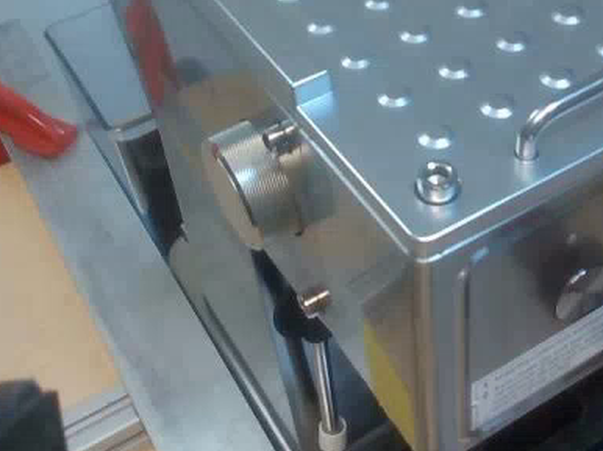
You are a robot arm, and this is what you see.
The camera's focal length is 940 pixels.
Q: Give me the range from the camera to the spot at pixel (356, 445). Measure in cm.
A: ~47 cm.
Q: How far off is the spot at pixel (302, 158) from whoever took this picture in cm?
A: ~23 cm.
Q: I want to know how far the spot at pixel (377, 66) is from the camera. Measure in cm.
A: ~22 cm.
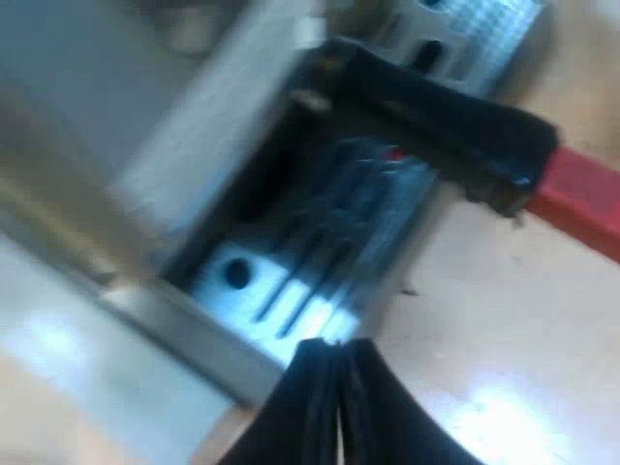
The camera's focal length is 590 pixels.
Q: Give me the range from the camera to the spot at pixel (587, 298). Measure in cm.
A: ~36 cm.
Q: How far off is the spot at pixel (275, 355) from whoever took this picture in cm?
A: ~31 cm.
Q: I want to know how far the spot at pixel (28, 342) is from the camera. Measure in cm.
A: ~32 cm.
